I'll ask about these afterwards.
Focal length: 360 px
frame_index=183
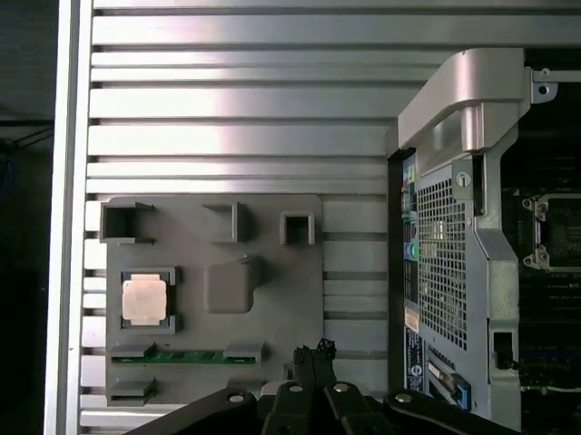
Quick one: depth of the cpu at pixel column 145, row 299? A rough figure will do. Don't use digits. thirty-five centimetres
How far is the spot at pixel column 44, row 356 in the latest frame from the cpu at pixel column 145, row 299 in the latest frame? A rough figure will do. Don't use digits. one hundred fourteen centimetres
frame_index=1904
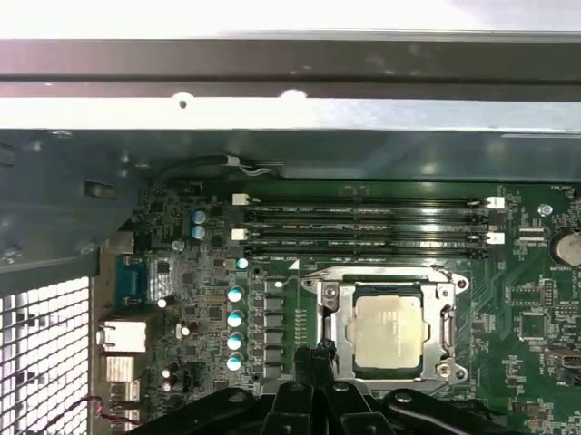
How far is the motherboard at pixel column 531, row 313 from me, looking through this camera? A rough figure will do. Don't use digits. twenty-two centimetres
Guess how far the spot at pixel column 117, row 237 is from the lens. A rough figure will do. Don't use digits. twenty centimetres
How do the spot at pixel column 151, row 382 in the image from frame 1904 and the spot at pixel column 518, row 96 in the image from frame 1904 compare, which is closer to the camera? the spot at pixel column 518, row 96 in the image from frame 1904
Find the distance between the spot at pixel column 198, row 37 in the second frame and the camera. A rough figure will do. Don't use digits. seven centimetres
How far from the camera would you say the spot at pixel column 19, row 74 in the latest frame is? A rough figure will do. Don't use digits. seven centimetres
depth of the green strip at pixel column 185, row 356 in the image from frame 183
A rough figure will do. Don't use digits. thirty-four centimetres
